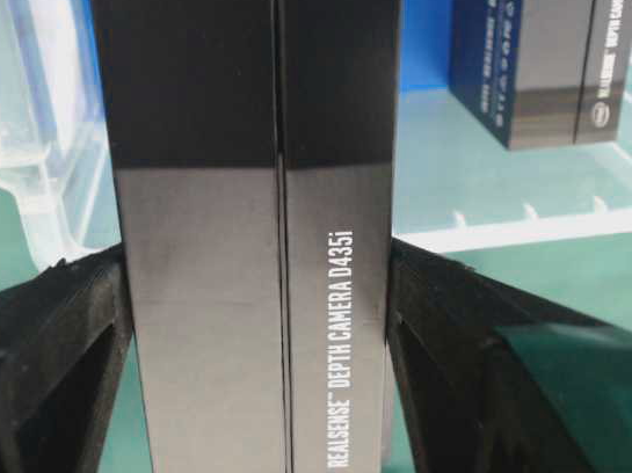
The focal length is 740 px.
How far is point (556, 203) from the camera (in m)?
0.316
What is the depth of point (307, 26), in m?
0.131
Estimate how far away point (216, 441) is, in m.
0.165
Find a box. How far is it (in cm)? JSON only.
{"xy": [339, 1], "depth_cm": 12.9}
